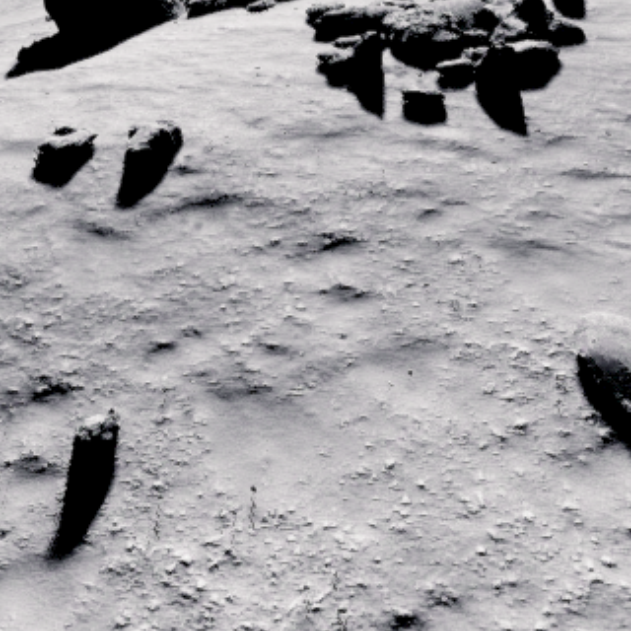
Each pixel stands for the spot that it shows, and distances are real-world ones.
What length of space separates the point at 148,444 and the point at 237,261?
3086 millimetres

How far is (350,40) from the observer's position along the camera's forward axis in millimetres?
13971

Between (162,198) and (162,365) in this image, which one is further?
(162,198)

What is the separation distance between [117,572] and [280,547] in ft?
4.89

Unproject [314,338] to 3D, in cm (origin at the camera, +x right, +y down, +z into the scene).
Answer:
(-5, 29, 735)

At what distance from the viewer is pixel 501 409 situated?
6.54 meters

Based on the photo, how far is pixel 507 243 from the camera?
8705mm

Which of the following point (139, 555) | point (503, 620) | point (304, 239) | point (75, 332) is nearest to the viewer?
point (503, 620)

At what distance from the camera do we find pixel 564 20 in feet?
46.3

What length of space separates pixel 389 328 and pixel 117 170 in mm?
5784

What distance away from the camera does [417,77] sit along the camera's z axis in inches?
503

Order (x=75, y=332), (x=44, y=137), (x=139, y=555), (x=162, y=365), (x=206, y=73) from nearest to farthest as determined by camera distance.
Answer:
(x=139, y=555) < (x=162, y=365) < (x=75, y=332) < (x=44, y=137) < (x=206, y=73)

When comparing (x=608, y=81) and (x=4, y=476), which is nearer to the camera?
(x=4, y=476)

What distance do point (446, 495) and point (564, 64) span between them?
32.6 ft

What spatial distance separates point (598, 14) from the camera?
15089mm

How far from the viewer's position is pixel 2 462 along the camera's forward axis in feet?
20.4

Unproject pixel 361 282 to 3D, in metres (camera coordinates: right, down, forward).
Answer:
(0.52, -0.36, 8.13)

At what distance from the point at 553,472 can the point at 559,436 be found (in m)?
0.44

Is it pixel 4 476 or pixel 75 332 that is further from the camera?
pixel 75 332

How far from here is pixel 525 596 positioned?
16.6 feet

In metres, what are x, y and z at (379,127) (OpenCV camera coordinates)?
(0.97, -3.06, 11.29)

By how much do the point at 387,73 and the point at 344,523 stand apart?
981cm

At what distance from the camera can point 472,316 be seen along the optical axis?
764 cm
